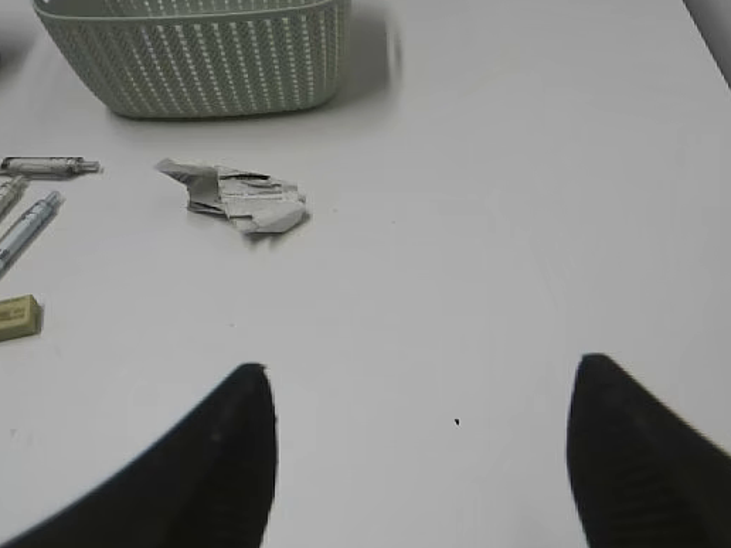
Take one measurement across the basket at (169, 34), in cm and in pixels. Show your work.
Actual span ≈ 18.6 cm
Opposite edges: (51, 36), (346, 36)
Span in pixels = 346 − 51 = 295 px
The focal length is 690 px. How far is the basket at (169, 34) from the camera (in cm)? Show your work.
Depth = focal length × actual span ÷ span in pixels = 690 × 18.6 ÷ 295 = 43.5 cm
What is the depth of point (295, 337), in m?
0.392
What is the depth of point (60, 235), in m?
0.441
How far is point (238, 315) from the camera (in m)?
0.402
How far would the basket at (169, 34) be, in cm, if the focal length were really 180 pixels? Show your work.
Depth = focal length × actual span ÷ span in pixels = 180 × 18.6 ÷ 295 = 11.3 cm
